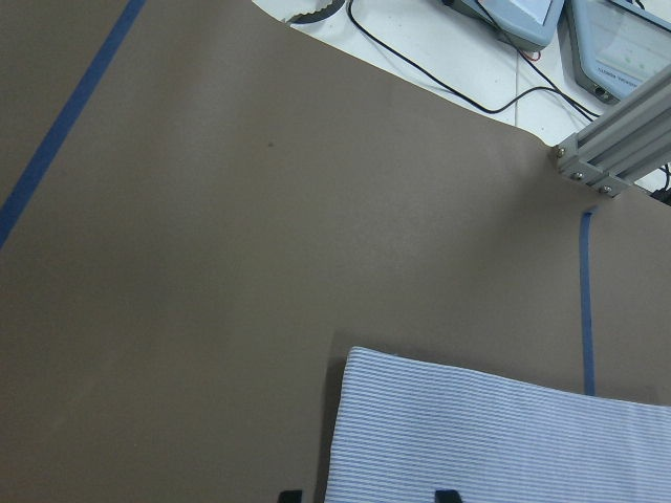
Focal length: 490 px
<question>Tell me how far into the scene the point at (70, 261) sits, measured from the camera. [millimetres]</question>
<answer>264 mm</answer>
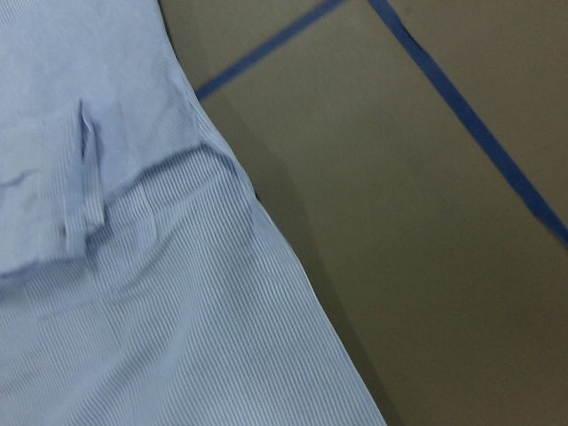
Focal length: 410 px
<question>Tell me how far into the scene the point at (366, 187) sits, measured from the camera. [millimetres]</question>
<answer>259 mm</answer>
